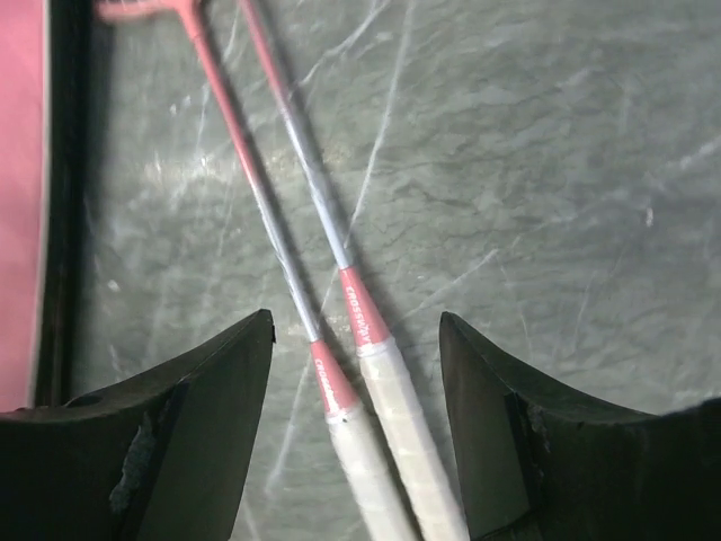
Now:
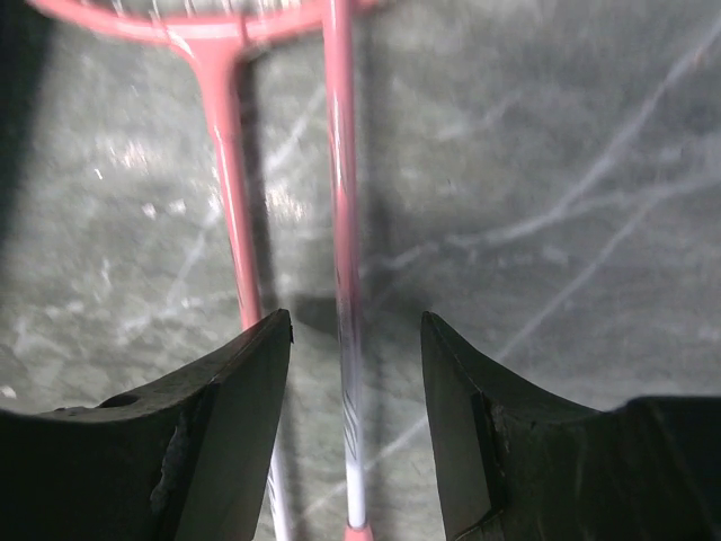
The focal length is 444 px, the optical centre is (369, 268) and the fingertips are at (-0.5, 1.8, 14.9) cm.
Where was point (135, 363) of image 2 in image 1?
[184, 221]
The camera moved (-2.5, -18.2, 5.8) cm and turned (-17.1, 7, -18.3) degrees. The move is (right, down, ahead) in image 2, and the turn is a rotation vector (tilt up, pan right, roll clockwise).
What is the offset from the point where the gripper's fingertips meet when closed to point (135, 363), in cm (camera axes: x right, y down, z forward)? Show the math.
In image 1: (184, 221)
Lens distortion: small
Corrected for the turn = (184, 221) rotated by (17.1, -7, 18.3) degrees = (145, -5)
Shift in y = -5 − 363 = -368 px
Pixels from centre = -5 − 268 = -273 px
Depth = (focal length × move down − pixels from centre × move ahead) / shift = (444 × (-18.2) − (-273) × 5.8) / (-368) = (-8080.8 − (-1583.4)) / (-368) = -6497.4 / (-368) = 17.7 cm
Right of the camera = (x − centre x) × depth / focal length = (135 − 369) × 17.7 / 444 = -9.3 cm
Down from the camera = (y − centre y) × depth / focal length = (363 − 268) × 17.7 / 444 = 3.8 cm
From the fingertips = (right, down, depth) − fingertips = (-9.3, 3.8, 17.7) − (-0.5, 1.8, 14.9) = (-8.8, 2.0, 2.8) cm
Between the fingers? no
